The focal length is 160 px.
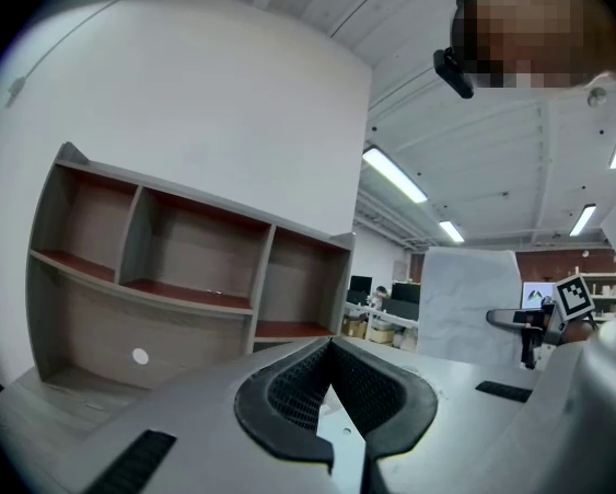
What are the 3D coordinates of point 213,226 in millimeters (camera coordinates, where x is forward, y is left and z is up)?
(441, 265, 60)

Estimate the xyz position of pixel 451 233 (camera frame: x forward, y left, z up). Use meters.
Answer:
(2.721, -2.951, 0.318)

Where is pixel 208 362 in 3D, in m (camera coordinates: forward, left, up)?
(0.391, 0.300, -0.329)

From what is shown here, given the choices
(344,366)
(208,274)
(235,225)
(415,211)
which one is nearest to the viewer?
(344,366)

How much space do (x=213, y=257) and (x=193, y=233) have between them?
0.09 m

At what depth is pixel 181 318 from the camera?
0.37 m

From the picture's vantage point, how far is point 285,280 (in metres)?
0.53

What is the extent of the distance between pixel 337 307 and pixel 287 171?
1.597 feet

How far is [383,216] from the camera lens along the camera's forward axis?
3588 millimetres

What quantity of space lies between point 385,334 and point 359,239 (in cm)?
250.0

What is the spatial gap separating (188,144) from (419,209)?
3.66 metres

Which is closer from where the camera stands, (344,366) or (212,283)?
(344,366)

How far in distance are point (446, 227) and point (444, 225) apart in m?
0.11

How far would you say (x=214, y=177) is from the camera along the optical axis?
450 millimetres

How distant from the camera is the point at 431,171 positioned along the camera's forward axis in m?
1.91

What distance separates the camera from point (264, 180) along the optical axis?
52.0cm

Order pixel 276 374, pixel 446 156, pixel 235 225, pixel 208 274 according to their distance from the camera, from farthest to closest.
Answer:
pixel 446 156
pixel 235 225
pixel 208 274
pixel 276 374

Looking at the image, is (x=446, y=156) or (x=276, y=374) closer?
(x=276, y=374)

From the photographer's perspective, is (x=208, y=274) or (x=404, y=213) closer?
(x=208, y=274)

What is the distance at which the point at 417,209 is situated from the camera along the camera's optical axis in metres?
2.94

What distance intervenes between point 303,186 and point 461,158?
2309mm

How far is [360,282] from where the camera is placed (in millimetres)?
3216

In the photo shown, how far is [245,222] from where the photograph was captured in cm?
42.4
